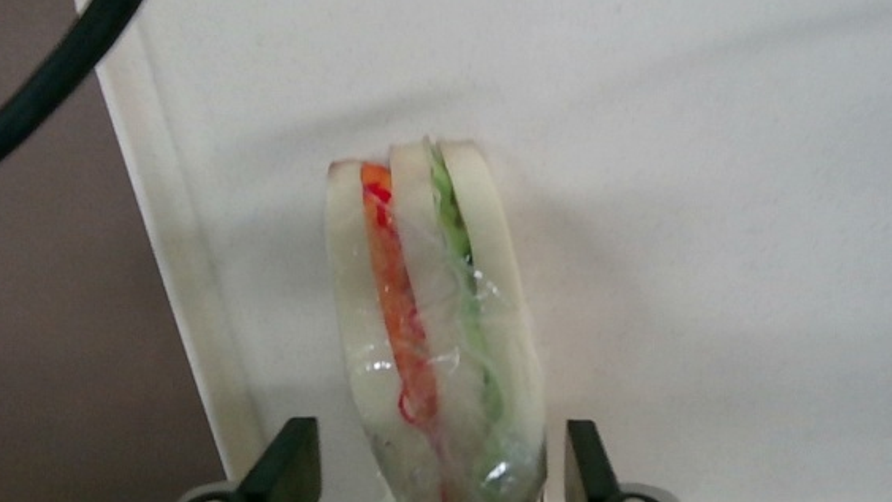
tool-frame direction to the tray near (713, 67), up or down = Up
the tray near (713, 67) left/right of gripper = Right
